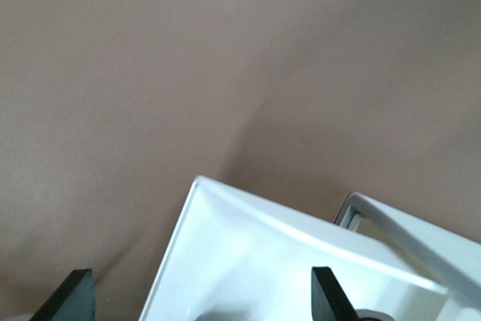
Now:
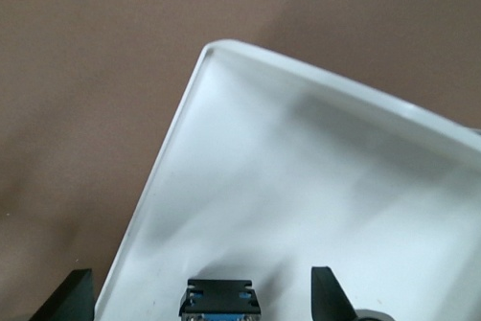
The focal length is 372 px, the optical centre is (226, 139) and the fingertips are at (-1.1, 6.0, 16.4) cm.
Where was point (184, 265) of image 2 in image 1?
[187, 313]
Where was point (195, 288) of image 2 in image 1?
out of view
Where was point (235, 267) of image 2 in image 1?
[221, 314]
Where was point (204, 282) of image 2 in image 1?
out of view
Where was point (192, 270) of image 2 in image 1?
[192, 316]
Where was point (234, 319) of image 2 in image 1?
out of view
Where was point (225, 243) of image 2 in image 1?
[214, 298]
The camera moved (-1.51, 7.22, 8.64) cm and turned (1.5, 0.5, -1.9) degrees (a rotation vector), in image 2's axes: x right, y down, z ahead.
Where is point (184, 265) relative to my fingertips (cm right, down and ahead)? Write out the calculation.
Same point in image 1: (187, 313)
Lens distortion: small
With the camera's turn undone = (187, 313) rotated by (-1.5, -0.5, 1.9) degrees = (177, 324)
Disparity in y = 324 - 265 = 59 px
Pixels from centre = 324 - 139 = 185 px
Depth = (focal length * move down - pixels from centre * move ahead) / disparity = (372 * 7.22 - 185 * 8.64) / 59 = (2685.84 - 1598.4) / 59 = 1087.44 / 59 = 18.4 cm
Right of the camera = (x - centre x) * depth / focal length = (184 - 226) * 18.4 / 372 = -2.1 cm
Down from the camera = (y - centre y) * depth / focal length = (265 - 139) * 18.4 / 372 = 6.2 cm
From the fingertips = (right, down, depth) - fingertips = (-2.1, 6.2, 18.4) - (-1.1, 6.0, 16.4) = (-1.0, 0.2, 2.0) cm
Between the fingers? no
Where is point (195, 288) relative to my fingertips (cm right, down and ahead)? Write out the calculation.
Same point in image 1: out of view, so can't triangulate
Estimated depth ≈ 17.3 cm
Right of the camera = (x - centre x) * depth / focal length = (195 - 226) * 17.3 / 372 = -1.4 cm
Down from the camera = (y - centre y) * depth / focal length = (288 - 139) * 17.3 / 372 = 6.9 cm
From the fingertips = (right, down, depth) - fingertips = (-1.4, 6.9, 17.3) - (-1.1, 6.0, 16.4) = (-0.3, 0.9, 0.9) cm
Between the fingers? maybe
